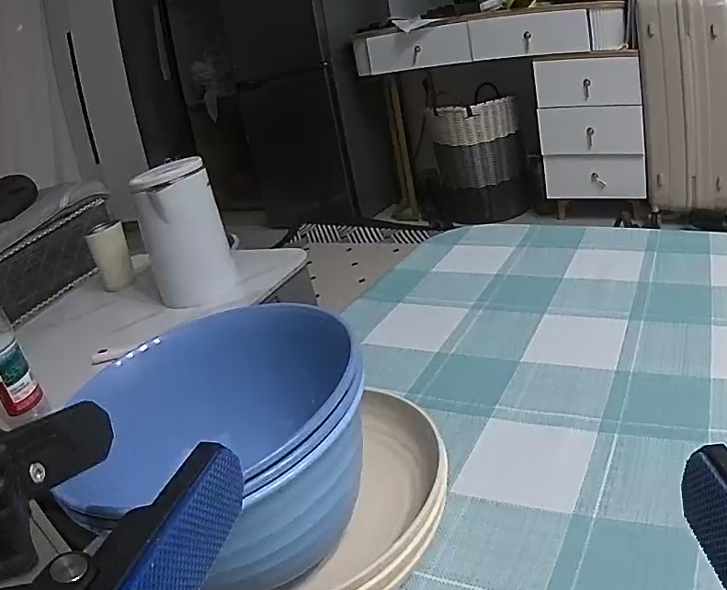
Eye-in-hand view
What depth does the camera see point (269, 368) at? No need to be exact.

0.3 meters

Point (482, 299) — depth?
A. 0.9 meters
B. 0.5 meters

B

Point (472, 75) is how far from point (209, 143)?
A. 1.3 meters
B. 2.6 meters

A

